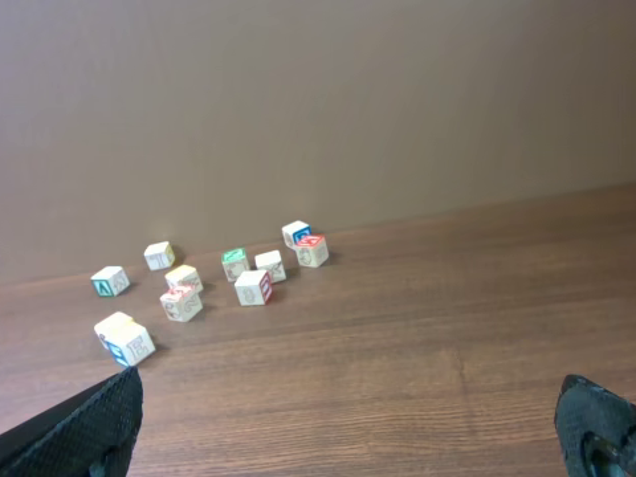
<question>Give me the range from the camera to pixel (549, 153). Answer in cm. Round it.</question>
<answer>57 cm.</answer>
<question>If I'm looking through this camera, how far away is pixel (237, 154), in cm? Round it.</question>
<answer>60 cm.</answer>
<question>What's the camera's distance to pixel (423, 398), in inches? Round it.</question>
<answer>13 in.</answer>
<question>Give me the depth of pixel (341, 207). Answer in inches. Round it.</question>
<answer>25 in.</answer>
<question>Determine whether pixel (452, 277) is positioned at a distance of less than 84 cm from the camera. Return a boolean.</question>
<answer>True</answer>
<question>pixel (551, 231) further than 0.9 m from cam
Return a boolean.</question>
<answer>False</answer>
